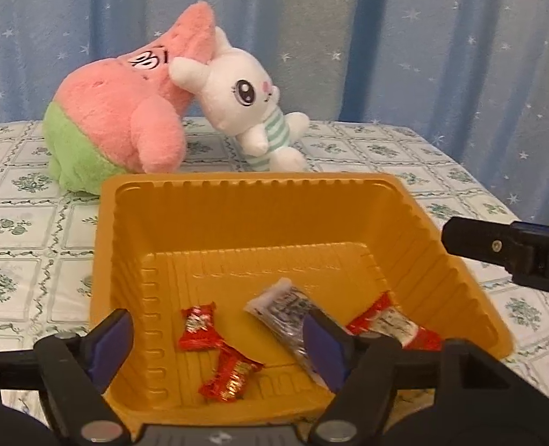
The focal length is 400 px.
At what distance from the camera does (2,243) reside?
0.31m

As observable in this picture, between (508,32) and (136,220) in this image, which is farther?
(508,32)

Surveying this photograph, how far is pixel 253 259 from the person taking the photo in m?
0.36

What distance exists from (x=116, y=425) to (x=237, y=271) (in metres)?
0.28

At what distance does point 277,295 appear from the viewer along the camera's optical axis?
0.977ft

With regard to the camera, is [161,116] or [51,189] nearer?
[161,116]

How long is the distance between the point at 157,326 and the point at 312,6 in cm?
55.2

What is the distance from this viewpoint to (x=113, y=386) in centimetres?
17.6

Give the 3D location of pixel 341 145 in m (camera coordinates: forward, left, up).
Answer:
(0.615, -0.106, 0.120)

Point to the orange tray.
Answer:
(435, 233)

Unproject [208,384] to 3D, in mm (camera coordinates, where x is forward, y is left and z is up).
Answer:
(244, 41, -105)

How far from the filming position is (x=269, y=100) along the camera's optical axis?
454 millimetres

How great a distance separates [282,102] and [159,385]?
56.3 cm

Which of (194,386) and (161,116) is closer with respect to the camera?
(194,386)

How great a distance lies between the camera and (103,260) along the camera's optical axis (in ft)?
0.78

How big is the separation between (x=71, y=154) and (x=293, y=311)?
253 millimetres

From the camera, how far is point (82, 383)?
71 millimetres

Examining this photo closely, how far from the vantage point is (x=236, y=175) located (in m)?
0.34
